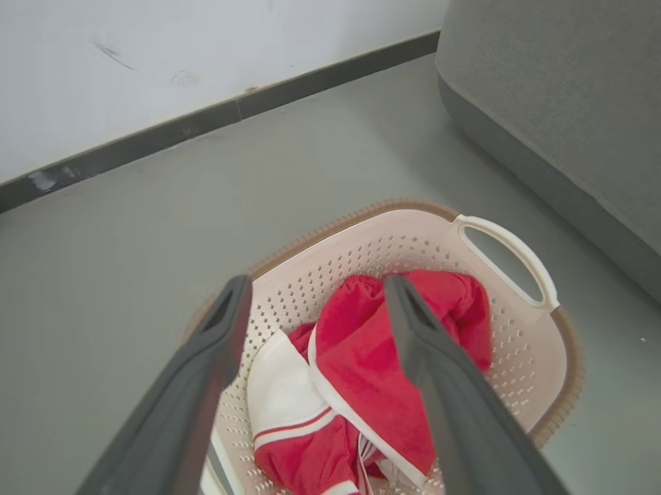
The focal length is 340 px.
Compared to pixel [512, 326], how much farther from the lens is pixel [87, 214]? No need to be exact.

217mm

closer to camera: pixel [107, 139] or pixel [650, 201]?

pixel [650, 201]

Distance of pixel [477, 337] from the lens? No need to be exact.

357mm

Determine whether pixel [351, 196] or pixel [571, 104] is closer to the camera.

pixel [571, 104]

